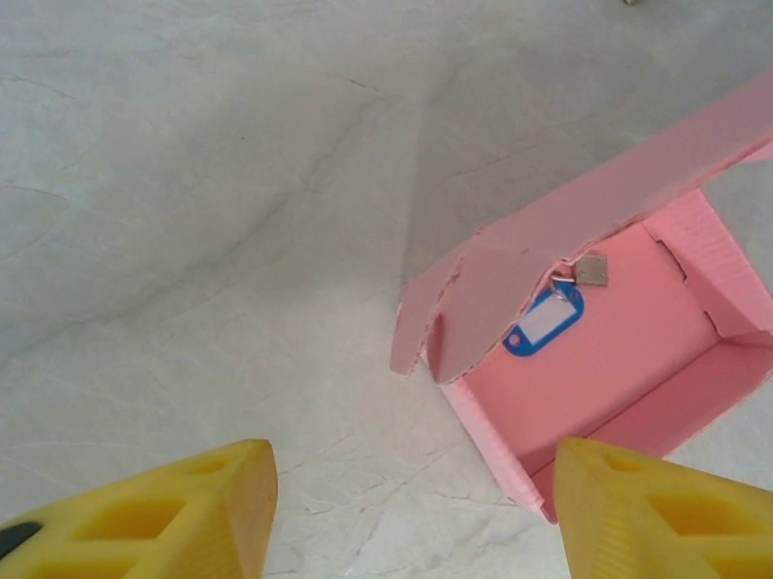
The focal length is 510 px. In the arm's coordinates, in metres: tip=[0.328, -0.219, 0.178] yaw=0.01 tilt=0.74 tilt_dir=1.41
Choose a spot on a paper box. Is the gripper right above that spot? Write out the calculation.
Paper box: at (671, 343)
Spot straight below the gripper: (364, 438)
Error right in the image: about 0.161 m
Error up in the image: about 0.045 m
Image right, in the arm's axes = (cos(yaw), sin(yaw)) = (cos(0.01), sin(0.01)) = (1.000, 0.010)
Image up, in the arm's axes = (-sin(yaw), cos(yaw)) = (-0.010, 1.000)
Move = error right * image right + error up * image up = 0.161 * (1.000, 0.010) + 0.045 * (-0.010, 1.000) = (0.161, 0.047) m
Target = tip + move = (0.328, -0.219) + (0.161, 0.047) = (0.489, -0.172) m
Length of the move = sqrt(0.161^2 + 0.047^2) = 0.168 m
Lined up (within 0.02 m)? 0.168 >= 0.02, so no
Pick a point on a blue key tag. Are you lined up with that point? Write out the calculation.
Blue key tag: at (555, 311)
Spot straight below the gripper: (364, 438)
Error right in the image: about 0.098 m
Error up in the image: about 0.062 m
Image right, in the arm's axes = (cos(yaw), sin(yaw)) = (cos(0.01), sin(0.01)) = (1.000, 0.010)
Image up, in the arm's axes = (-sin(yaw), cos(yaw)) = (-0.010, 1.000)
Move = error right * image right + error up * image up = 0.098 * (1.000, 0.010) + 0.062 * (-0.010, 1.000) = (0.097, 0.063) m
Target = tip + move = (0.328, -0.219) + (0.097, 0.063) = (0.425, -0.156) m
Length of the move = sqrt(0.097^2 + 0.063^2) = 0.116 m
Lined up (within 0.02 m)? 0.116 >= 0.02, so no
